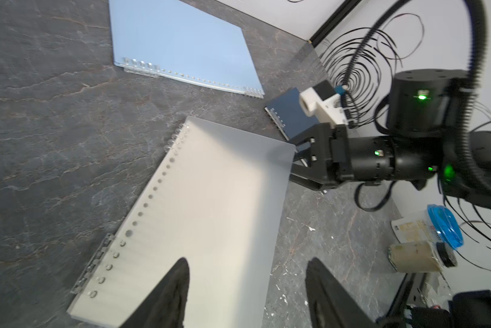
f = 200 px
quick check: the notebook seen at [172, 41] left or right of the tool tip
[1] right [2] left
2
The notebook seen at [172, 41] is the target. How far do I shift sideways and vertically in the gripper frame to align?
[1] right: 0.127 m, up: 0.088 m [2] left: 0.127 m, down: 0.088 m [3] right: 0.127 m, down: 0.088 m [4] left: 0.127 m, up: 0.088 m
4
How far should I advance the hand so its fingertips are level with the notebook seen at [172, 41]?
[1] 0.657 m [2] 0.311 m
2
